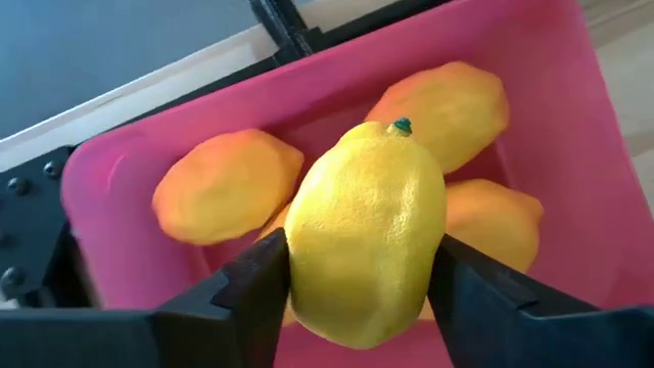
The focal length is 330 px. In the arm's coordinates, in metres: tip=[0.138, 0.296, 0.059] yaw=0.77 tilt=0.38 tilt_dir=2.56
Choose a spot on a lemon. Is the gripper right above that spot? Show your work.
Lemon: at (364, 225)
Spot straight below the gripper: (359, 244)
Error right in the image ≈ 0.001 m
Error up in the image ≈ 0.009 m
Image right, in the arm's axes = (cos(yaw), sin(yaw)) = (cos(0.77), sin(0.77)) = (0.718, 0.696)
Image up, in the arm's axes = (-sin(yaw), cos(yaw)) = (-0.696, 0.718)
Move = error right × image right + error up × image up = 0.001 × (0.718, 0.696) + 0.009 × (-0.696, 0.718) = (-0.006, 0.007) m
Goal = tip + move = (0.138, 0.296) + (-0.006, 0.007) = (0.132, 0.303) m
Distance to move = √((-0.006)² + 0.007²) = 0.009 m
Lined up (within 0.02 m)? 0.009 < 0.02, so yes
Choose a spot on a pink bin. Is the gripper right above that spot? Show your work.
Pink bin: at (557, 157)
Spot straight below the gripper: (359, 244)
Error right in the image ≈ 0.081 m
Error up in the image ≈ 0.032 m
Image right, in the arm's axes = (cos(yaw), sin(yaw)) = (cos(0.77), sin(0.77)) = (0.718, 0.696)
Image up, in the arm's axes = (-sin(yaw), cos(yaw)) = (-0.696, 0.718)
Move = error right × image right + error up × image up = 0.081 × (0.718, 0.696) + 0.032 × (-0.696, 0.718) = (0.036, 0.079) m
Goal = tip + move = (0.138, 0.296) + (0.036, 0.079) = (0.174, 0.375) m
Distance to move = √(0.036² + 0.079²) = 0.087 m
Lined up (within 0.02 m)? 0.087 ≥ 0.02, so no
